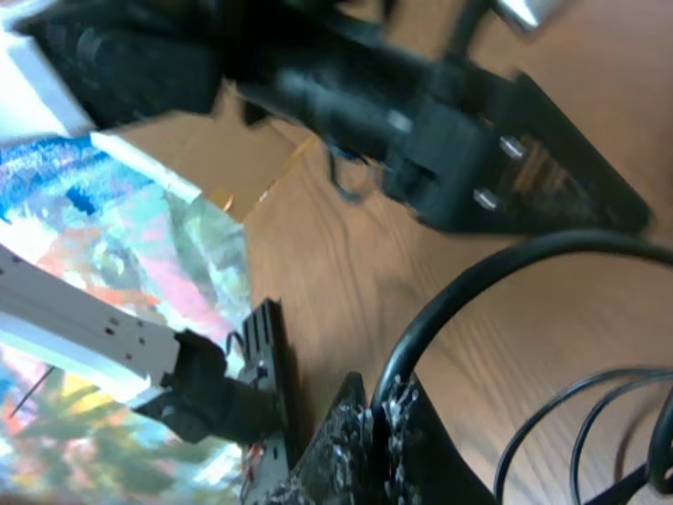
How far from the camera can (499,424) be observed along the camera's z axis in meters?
0.340

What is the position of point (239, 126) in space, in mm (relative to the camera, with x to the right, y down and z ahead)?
(-190, -247, 910)

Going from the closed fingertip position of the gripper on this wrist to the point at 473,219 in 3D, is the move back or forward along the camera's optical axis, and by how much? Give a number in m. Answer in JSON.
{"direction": "forward", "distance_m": 0.071}

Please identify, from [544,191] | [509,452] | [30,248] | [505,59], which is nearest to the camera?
[544,191]

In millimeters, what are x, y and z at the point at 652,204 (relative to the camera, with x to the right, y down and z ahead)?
(247, -38, 336)

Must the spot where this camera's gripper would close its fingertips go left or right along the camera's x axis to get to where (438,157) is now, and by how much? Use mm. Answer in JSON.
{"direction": "right", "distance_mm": 32}

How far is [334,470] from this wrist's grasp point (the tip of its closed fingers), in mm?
32

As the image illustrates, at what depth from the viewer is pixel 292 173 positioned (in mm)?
940

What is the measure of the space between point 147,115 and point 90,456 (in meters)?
1.494

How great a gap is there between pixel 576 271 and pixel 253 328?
0.451m

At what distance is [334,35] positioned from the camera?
206mm

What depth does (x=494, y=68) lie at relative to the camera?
0.597m

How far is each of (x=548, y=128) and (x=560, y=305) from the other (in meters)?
0.243

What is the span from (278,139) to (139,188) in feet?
0.985

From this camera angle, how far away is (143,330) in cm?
42.6

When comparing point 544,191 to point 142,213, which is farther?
point 142,213

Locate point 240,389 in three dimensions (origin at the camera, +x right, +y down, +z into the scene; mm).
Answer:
(-100, 144, 488)

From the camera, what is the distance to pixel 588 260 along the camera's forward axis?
1.159 ft

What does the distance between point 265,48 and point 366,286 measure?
37.4cm

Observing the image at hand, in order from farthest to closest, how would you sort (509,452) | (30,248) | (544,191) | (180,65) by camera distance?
(30,248) → (509,452) → (180,65) → (544,191)

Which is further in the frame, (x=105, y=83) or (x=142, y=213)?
(x=142, y=213)

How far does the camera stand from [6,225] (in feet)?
2.987

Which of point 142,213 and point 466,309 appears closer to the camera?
point 466,309

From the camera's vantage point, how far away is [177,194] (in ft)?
3.058

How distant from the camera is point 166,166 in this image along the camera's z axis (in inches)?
35.36

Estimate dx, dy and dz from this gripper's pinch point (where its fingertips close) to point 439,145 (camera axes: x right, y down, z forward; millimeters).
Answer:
(32, -74, 71)

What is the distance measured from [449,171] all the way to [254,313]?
1.877 feet
